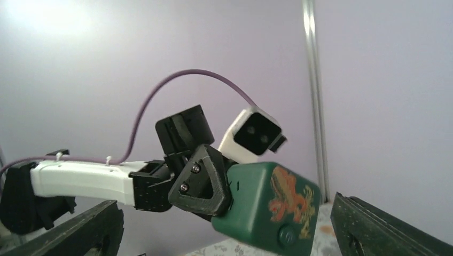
Euclidean distance to the dark green plug near (269, 218) from fingertips: 0.059 m
